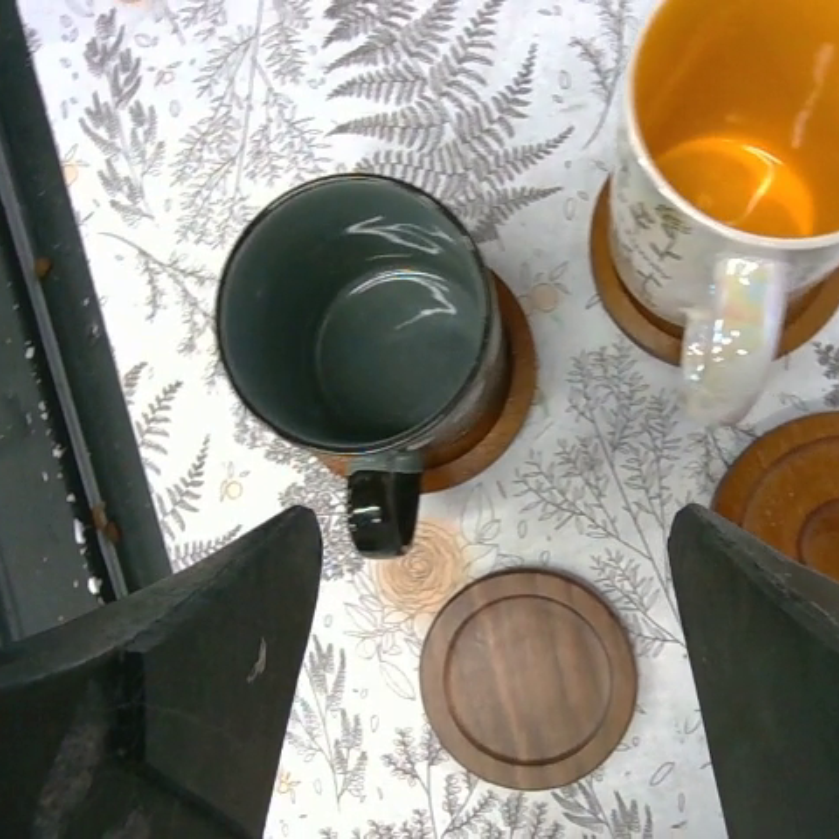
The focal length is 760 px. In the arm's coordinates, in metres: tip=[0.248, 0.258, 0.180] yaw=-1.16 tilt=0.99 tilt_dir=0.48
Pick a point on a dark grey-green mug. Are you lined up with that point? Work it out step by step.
Dark grey-green mug: pixel (359, 318)
Where the gripper would land if lowered vertically: (544, 515)
Offset right in the image ~ -0.076 m
Offset up in the image ~ 0.083 m
Image right, in the arm's axes = (cos(yaw), sin(yaw)) = (cos(-1.16), sin(-1.16)) = (0.399, -0.917)
Image up, in the arm's axes = (-sin(yaw), cos(yaw)) = (0.917, 0.399)
Move = offset right * image right + offset up * image up = -0.076 * (0.399, -0.917) + 0.083 * (0.917, 0.399) = (0.046, 0.103) m
Goal = tip + move = (0.248, 0.258) + (0.046, 0.103) = (0.294, 0.361) m
Length of the move = sqrt(0.046**2 + 0.103**2) = 0.113 m
Lined up (within 0.02 m)? 0.113 >= 0.02, so no
